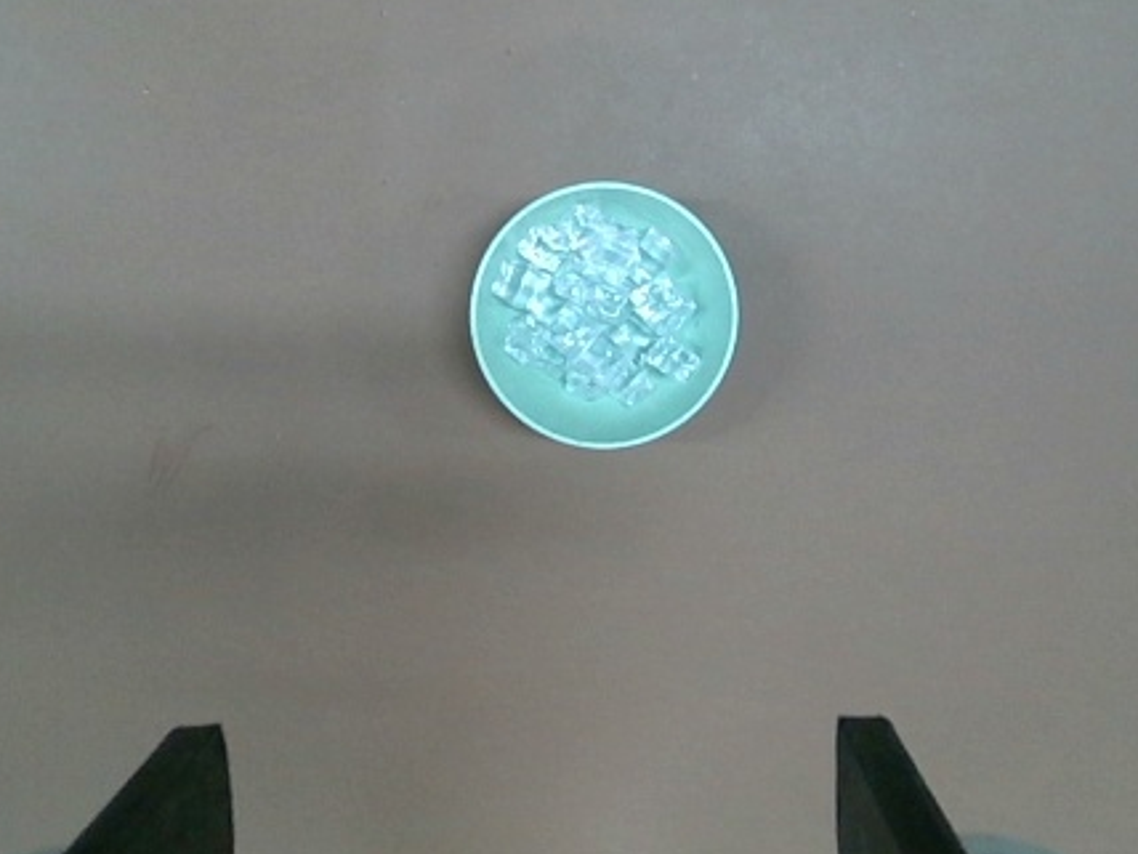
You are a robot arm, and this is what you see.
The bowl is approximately 0.136 m in width.
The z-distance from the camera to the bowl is 0.545 m.
